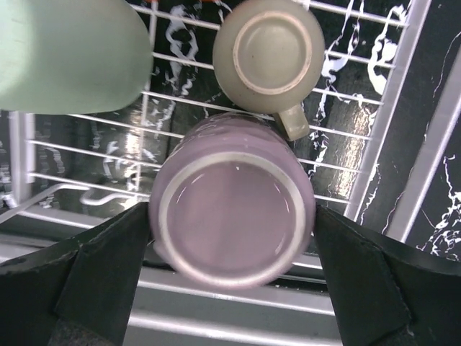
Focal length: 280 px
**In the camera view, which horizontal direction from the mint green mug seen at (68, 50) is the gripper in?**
right

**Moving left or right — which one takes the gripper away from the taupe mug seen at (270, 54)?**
left

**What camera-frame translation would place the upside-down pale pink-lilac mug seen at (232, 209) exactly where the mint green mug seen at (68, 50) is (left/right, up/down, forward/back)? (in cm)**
left: 6.3cm, then up: 6.4cm, then back: 2.1cm

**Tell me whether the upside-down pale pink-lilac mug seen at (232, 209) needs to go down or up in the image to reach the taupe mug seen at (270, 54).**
up

